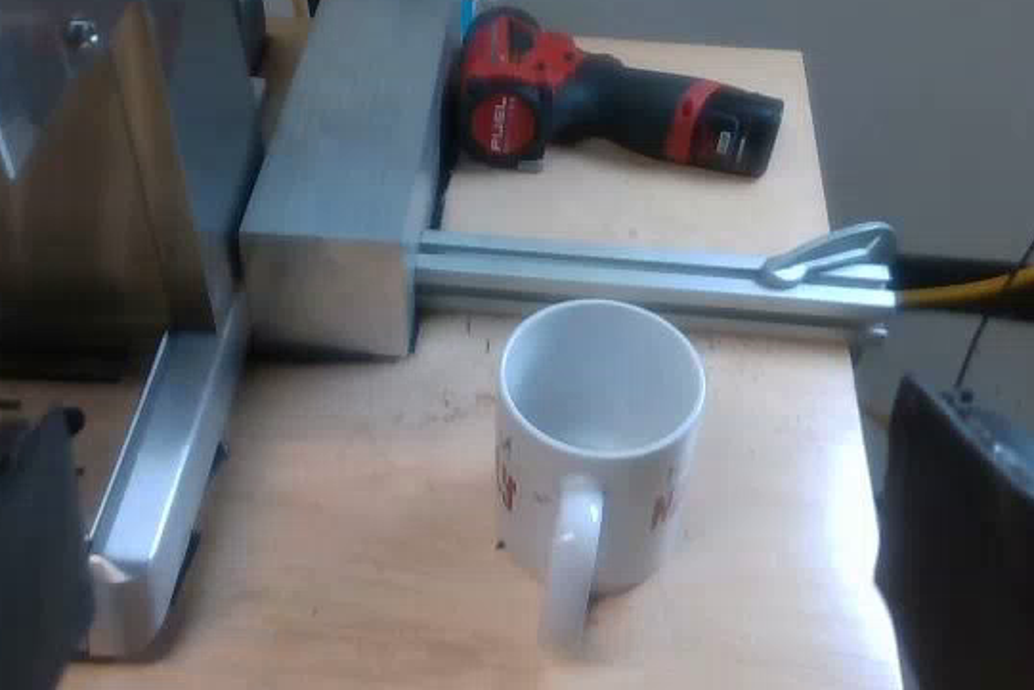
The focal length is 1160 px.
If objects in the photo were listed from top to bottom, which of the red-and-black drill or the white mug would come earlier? The red-and-black drill
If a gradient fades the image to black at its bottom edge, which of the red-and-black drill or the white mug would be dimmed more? The white mug
